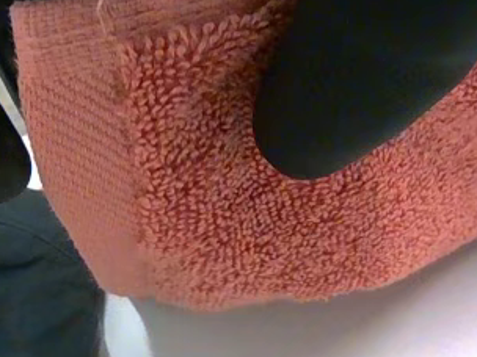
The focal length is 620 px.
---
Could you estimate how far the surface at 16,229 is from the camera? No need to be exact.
~28 cm
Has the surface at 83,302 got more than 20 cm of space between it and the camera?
Yes
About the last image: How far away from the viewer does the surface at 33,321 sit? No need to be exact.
~26 cm
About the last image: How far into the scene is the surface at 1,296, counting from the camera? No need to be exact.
~26 cm
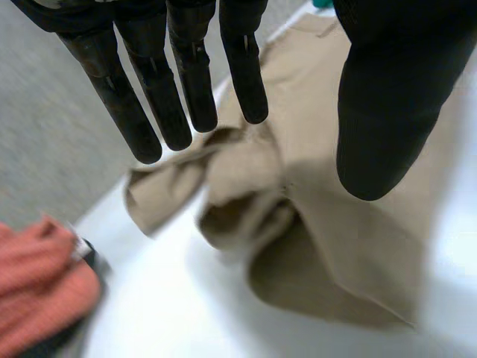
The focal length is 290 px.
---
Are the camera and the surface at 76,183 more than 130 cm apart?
No
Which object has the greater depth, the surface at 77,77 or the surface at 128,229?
The surface at 77,77
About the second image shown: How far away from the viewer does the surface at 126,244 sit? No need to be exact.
~51 cm
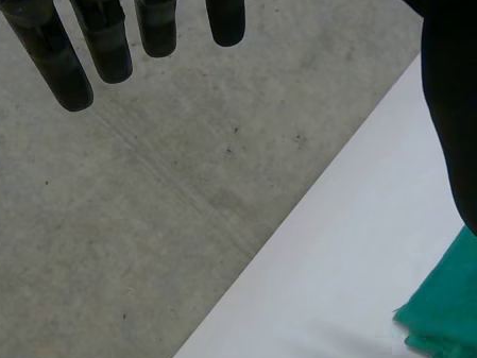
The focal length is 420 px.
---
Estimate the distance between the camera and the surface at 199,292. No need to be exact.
~66 cm
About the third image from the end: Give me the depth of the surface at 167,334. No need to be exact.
~27 cm
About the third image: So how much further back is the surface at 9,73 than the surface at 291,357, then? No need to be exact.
~23 cm
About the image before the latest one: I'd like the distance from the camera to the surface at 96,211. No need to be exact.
~64 cm
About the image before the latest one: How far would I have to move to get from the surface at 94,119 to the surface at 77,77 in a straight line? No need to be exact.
~9 cm
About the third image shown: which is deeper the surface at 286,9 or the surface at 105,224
The surface at 286,9
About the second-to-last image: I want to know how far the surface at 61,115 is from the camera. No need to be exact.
~61 cm
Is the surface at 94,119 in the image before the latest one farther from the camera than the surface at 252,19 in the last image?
No
